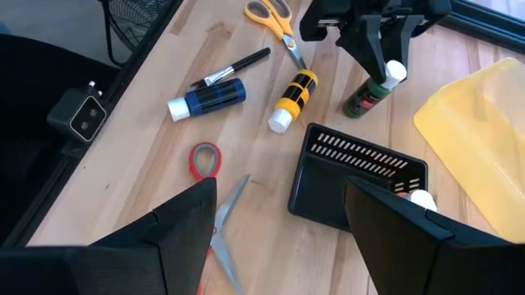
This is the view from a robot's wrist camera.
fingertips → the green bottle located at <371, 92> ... 0.274m
